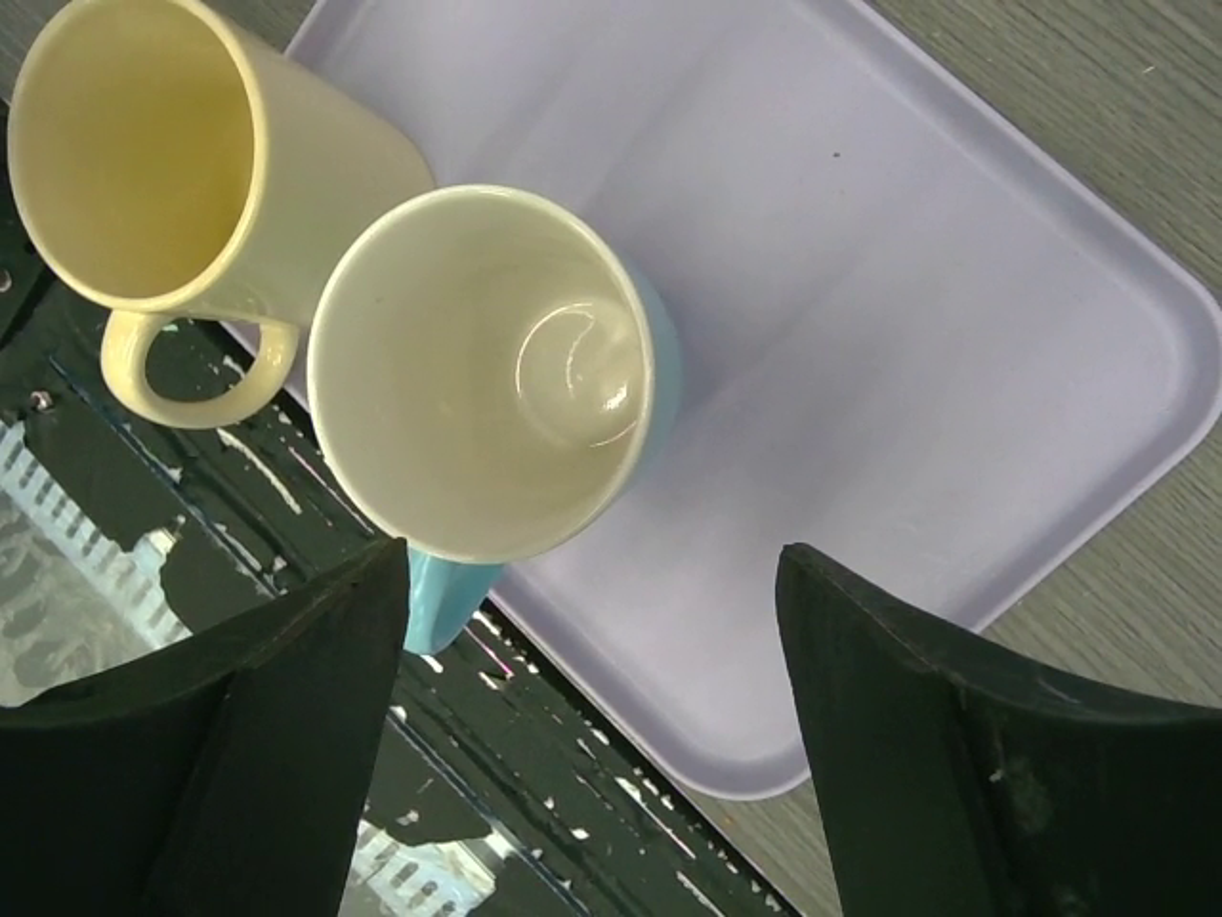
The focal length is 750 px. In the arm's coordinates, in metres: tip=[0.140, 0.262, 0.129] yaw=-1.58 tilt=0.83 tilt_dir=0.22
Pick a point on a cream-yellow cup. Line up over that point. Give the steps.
Cream-yellow cup: at (197, 180)
Where the gripper would land: (677, 495)
Error right in the picture: about -0.143 m
Error up in the picture: about 0.103 m
Picture right, in the arm's axes = (cos(yaw), sin(yaw)) = (cos(-1.58), sin(-1.58)) = (-0.009, -1.000)
Picture up, in the arm's axes = (-sin(yaw), cos(yaw)) = (1.000, -0.009)
Move = error right * picture right + error up * picture up = -0.143 * (-0.009, -1.000) + 0.103 * (1.000, -0.009) = (0.104, 0.142) m
New position = tip + move = (0.140, 0.262) + (0.104, 0.142) = (0.244, 0.404) m
Length of the move = sqrt(0.104^2 + 0.142^2) = 0.176 m
Lined up to begin with (within 0.02 m)? 0.176 >= 0.02, so no
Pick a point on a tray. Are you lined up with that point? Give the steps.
Tray: at (948, 362)
Where the gripper would land: (677, 495)
Error right in the picture: about 0.087 m
Error up in the picture: about 0.044 m
Picture right, in the arm's axes = (cos(yaw), sin(yaw)) = (cos(-1.58), sin(-1.58)) = (-0.009, -1.000)
Picture up, in the arm's axes = (-sin(yaw), cos(yaw)) = (1.000, -0.009)
Move = error right * picture right + error up * picture up = 0.087 * (-0.009, -1.000) + 0.044 * (1.000, -0.009) = (0.043, -0.087) m
New position = tip + move = (0.140, 0.262) + (0.043, -0.087) = (0.183, 0.175) m
Length of the move = sqrt(0.043^2 + (-0.087)^2) = 0.097 m
Lined up (within 0.02 m)? 0.097 >= 0.02, so no
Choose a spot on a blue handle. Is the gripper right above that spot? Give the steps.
Blue handle: at (447, 591)
Where the gripper would land: (677, 495)
Error right in the picture: about -0.043 m
Error up in the picture: about -0.014 m
Picture right, in the arm's axes = (cos(yaw), sin(yaw)) = (cos(-1.58), sin(-1.58)) = (-0.009, -1.000)
Picture up, in the arm's axes = (-sin(yaw), cos(yaw)) = (1.000, -0.009)
Move = error right * picture right + error up * picture up = -0.043 * (-0.009, -1.000) + (-0.014) * (1.000, -0.009) = (-0.014, 0.043) m
New position = tip + move = (0.140, 0.262) + (-0.014, 0.043) = (0.126, 0.305) m
Length of the move = sqrt((-0.014)^2 + 0.043^2) = 0.045 m
Lined up (within 0.02 m)? 0.045 >= 0.02, so no
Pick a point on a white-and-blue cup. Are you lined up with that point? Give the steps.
White-and-blue cup: at (493, 377)
Where the gripper would land: (677, 495)
Error right in the picture: about -0.057 m
Error up in the picture: about 0.040 m
Picture right, in the arm's axes = (cos(yaw), sin(yaw)) = (cos(-1.58), sin(-1.58)) = (-0.009, -1.000)
Picture up, in the arm's axes = (-sin(yaw), cos(yaw)) = (1.000, -0.009)
Move = error right * picture right + error up * picture up = -0.057 * (-0.009, -1.000) + 0.040 * (1.000, -0.009) = (0.041, 0.057) m
New position = tip + move = (0.140, 0.262) + (0.041, 0.057) = (0.181, 0.319) m
Length of the move = sqrt(0.041^2 + 0.057^2) = 0.070 m
Lined up (within 0.02 m)? 0.070 >= 0.02, so no
